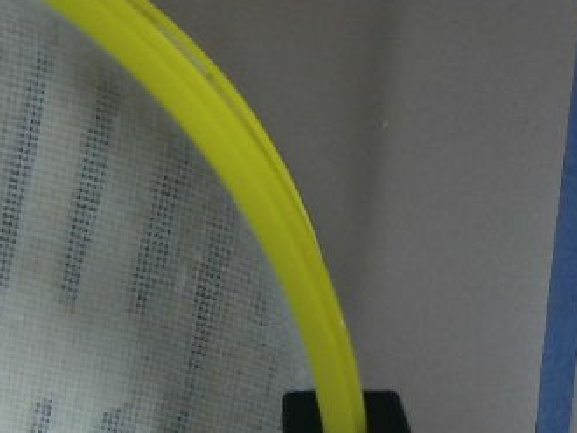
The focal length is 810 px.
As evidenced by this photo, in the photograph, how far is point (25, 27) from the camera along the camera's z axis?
0.17 m

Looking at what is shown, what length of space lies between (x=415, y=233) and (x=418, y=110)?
32 mm

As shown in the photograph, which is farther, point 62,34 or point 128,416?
point 128,416

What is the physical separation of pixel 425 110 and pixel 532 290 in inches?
2.25

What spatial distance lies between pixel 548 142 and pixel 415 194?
38 millimetres

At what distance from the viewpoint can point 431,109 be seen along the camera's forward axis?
20.8cm

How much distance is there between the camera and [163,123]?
0.18 metres

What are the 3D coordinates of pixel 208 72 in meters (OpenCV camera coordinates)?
(-0.016, -0.029, 0.159)

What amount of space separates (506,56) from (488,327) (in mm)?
72

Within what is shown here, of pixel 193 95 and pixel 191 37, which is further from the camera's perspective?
pixel 191 37

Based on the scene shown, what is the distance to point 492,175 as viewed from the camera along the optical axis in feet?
0.70

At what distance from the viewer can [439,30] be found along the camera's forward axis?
0.20 metres

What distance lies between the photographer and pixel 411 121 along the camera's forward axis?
0.684ft

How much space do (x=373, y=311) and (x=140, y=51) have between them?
11.0 centimetres

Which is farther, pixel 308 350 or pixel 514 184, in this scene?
pixel 514 184

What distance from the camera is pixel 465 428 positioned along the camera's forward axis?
8.84 inches

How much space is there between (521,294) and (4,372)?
133mm

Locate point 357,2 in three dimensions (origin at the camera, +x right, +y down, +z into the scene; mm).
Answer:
(18, -54, 201)

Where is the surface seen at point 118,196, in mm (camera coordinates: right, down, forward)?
(-39, -5, 184)

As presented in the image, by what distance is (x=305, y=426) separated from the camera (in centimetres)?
14.6

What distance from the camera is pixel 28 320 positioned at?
19.3 cm

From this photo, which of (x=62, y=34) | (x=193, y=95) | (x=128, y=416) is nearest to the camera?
(x=193, y=95)

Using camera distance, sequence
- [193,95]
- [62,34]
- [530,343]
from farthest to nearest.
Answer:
[530,343], [62,34], [193,95]
